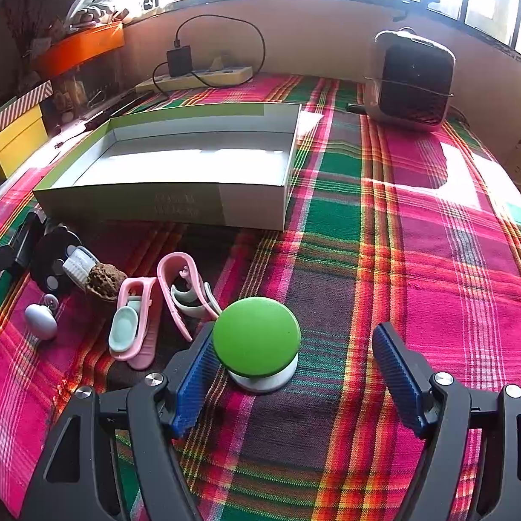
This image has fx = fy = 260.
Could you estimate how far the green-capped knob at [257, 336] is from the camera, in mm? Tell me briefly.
From the lens, the green-capped knob at [257, 336] is about 94mm away.
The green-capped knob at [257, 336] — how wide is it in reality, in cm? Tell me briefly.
The green-capped knob at [257, 336] measures 3.4cm across.
